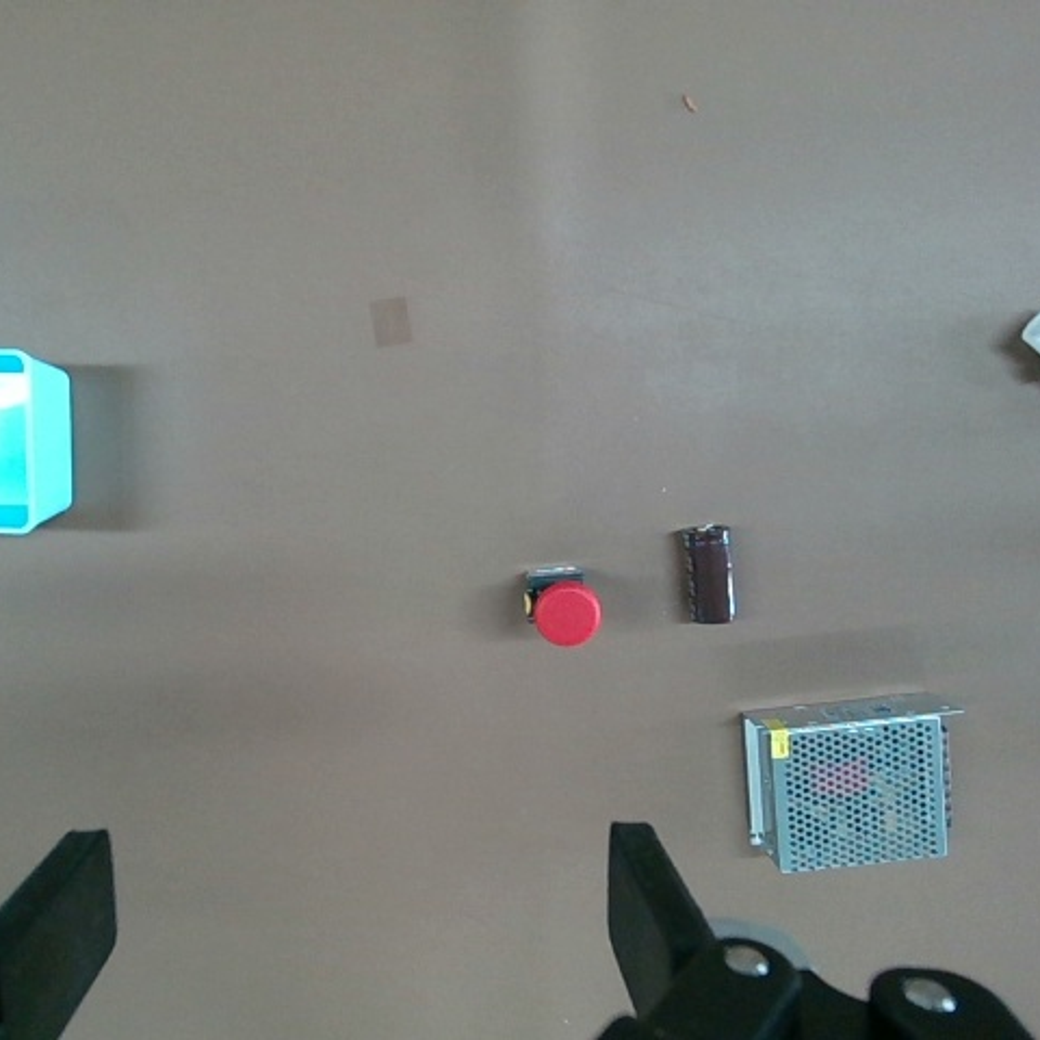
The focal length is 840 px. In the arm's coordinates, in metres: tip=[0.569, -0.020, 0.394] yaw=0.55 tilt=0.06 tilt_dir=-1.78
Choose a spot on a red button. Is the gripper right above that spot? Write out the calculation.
Red button: at (568, 616)
Spot straight below the gripper: (427, 543)
Gap right in the picture ~ 0.084 m
Gap up in the picture ~ -0.033 m
Picture right, in the arm's axes = (cos(yaw), sin(yaw)) = (cos(0.55), sin(0.55)) = (0.853, 0.523)
Picture up, in the arm's axes = (-sin(yaw), cos(yaw)) = (-0.523, 0.853)
Move = gap right * picture right + gap up * picture up = 0.084 * (0.853, 0.523) + (-0.033) * (-0.523, 0.853) = (0.089, 0.016) m
Goal = tip + move = (0.569, -0.020) + (0.089, 0.016) = (0.658, -0.004) m
Length of the move = sqrt(0.089**2 + 0.016**2) = 0.090 m
Lined up (within 0.02 m)? 0.090 >= 0.02, so no
